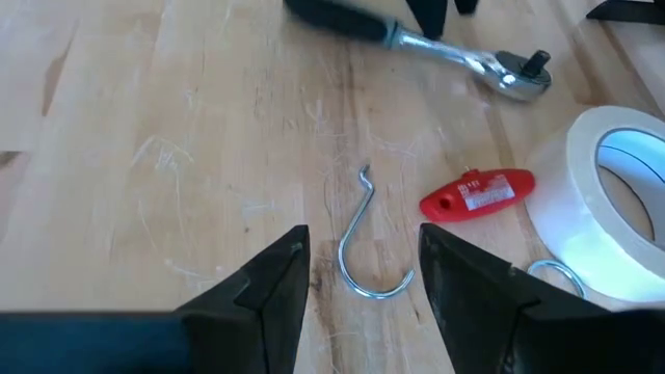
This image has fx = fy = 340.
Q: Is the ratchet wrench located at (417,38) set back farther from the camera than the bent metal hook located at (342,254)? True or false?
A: true
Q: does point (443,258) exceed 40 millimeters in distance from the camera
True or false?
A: true
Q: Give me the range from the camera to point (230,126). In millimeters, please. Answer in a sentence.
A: Point (230,126) sits 191 millimeters from the camera.
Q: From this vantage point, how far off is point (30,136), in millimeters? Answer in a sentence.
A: The estimated depth of point (30,136) from the camera is 165 millimeters.
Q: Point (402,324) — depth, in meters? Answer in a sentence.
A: Point (402,324) is at a depth of 0.165 meters.
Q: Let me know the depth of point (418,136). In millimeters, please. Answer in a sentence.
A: Point (418,136) lies at roughly 217 millimeters from the camera.
